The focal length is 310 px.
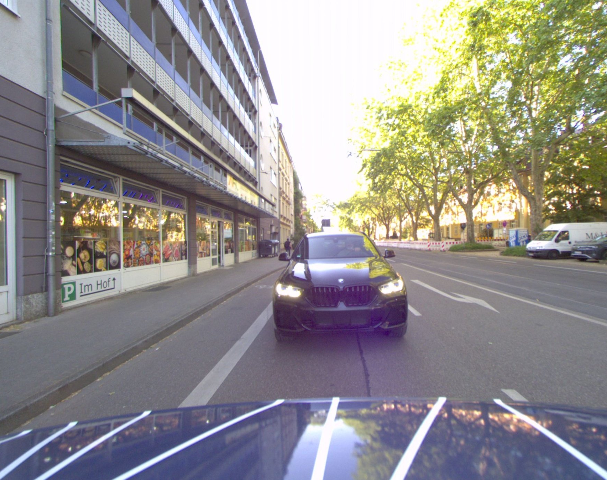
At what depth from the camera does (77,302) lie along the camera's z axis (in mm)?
7067

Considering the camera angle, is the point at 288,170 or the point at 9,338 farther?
the point at 288,170

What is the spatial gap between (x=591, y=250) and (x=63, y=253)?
22.3 metres

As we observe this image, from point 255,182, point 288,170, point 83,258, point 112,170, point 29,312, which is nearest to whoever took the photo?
point 29,312

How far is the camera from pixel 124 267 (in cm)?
867

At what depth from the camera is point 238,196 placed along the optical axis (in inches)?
571

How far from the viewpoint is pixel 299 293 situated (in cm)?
419

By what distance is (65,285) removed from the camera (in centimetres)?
677

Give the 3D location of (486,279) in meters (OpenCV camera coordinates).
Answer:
(6.83, 1.47, 10.91)

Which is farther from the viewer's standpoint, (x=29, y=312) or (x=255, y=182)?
(x=255, y=182)

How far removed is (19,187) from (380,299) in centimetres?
609

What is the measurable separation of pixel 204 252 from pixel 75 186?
6.20 meters

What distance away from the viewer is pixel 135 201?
35.2 ft

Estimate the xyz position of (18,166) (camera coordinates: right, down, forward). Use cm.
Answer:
(-460, -121, 573)

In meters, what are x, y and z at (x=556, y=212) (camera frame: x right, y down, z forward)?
(25.09, -2.71, 28.46)

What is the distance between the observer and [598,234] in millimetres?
18102

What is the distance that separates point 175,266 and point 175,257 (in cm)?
32

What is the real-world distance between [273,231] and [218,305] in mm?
25875

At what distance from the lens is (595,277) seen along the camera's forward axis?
34.2ft

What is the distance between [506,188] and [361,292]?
5051 cm

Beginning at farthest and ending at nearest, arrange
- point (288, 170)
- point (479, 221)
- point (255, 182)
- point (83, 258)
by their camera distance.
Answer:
1. point (479, 221)
2. point (288, 170)
3. point (255, 182)
4. point (83, 258)

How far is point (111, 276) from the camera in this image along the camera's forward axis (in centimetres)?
811

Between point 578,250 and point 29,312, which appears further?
point 578,250
